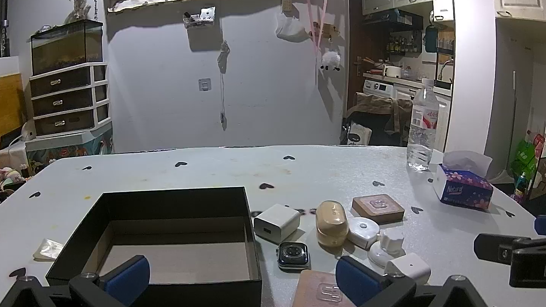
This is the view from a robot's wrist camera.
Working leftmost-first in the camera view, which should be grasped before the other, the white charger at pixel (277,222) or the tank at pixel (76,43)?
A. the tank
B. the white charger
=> A
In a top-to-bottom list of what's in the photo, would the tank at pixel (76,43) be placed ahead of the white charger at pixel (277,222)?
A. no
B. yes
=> B
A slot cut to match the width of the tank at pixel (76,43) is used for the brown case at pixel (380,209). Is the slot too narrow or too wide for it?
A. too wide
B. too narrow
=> A
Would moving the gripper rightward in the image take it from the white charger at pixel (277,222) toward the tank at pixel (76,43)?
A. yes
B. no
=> B
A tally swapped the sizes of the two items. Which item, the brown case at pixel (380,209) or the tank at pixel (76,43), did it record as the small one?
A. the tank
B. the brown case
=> A
